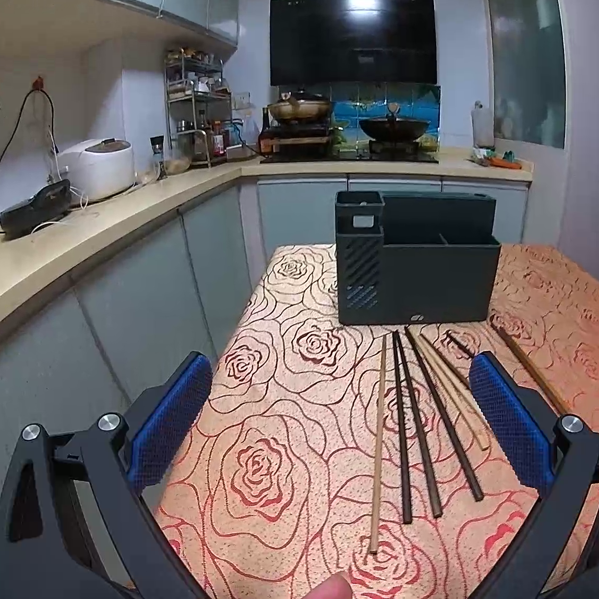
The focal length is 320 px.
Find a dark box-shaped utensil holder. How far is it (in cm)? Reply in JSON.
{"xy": [415, 258], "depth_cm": 37.6}
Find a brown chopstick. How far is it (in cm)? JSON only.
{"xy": [430, 383], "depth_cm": 31.6}
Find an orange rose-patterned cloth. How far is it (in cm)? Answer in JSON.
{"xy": [264, 508], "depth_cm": 19.4}
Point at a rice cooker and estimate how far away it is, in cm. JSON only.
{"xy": [99, 169], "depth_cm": 78.3}
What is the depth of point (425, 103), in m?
1.518
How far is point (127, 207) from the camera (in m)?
0.703
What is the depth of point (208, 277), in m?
1.019
